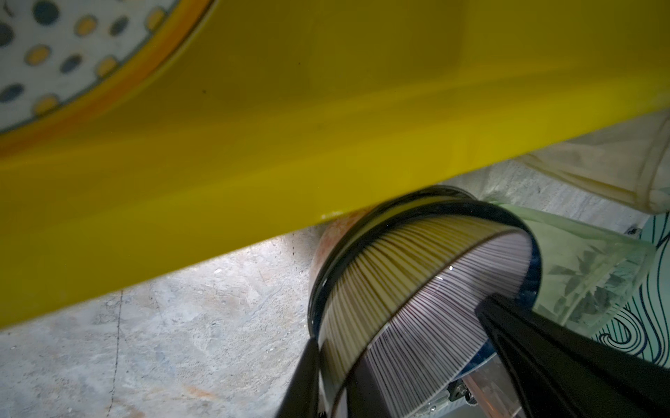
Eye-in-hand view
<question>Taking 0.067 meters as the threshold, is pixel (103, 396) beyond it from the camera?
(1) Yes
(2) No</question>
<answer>(1) Yes</answer>
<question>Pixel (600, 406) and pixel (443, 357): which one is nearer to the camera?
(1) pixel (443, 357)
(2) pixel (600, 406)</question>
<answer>(2) pixel (600, 406)</answer>
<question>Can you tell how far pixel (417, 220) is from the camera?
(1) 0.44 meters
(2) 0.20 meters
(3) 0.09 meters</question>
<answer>(3) 0.09 meters</answer>
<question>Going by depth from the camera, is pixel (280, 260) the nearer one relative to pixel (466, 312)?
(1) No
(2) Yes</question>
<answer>(1) No</answer>
